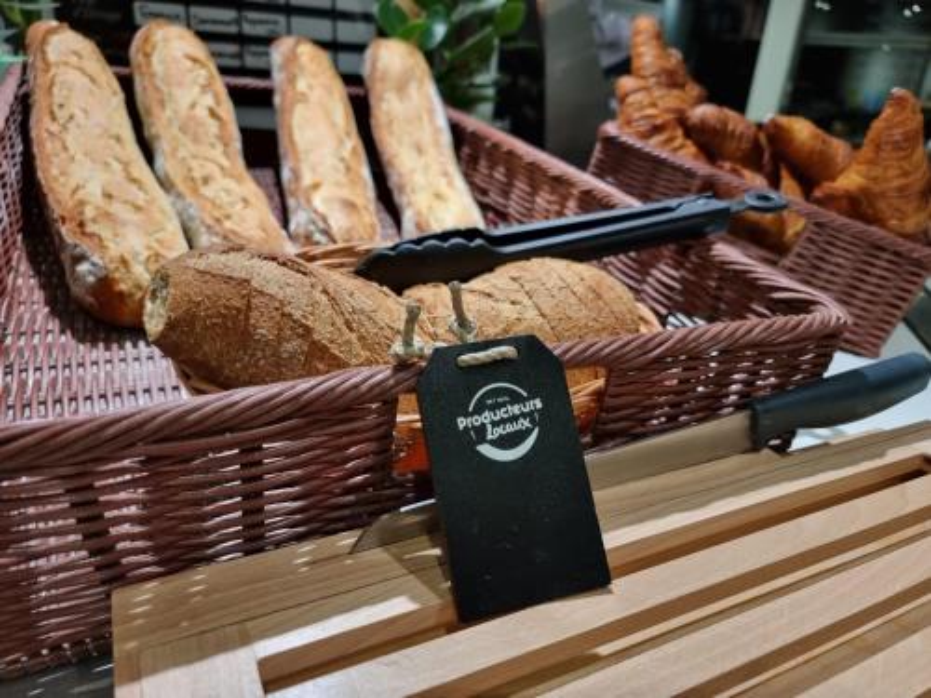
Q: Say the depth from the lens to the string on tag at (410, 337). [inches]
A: 17.6 inches
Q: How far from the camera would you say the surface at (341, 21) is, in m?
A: 0.974 meters
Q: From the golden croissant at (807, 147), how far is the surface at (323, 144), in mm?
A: 437 millimeters
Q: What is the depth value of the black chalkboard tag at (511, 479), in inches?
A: 17.6 inches
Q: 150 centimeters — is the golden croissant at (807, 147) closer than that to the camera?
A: yes
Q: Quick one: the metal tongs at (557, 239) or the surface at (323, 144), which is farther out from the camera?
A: the surface at (323, 144)
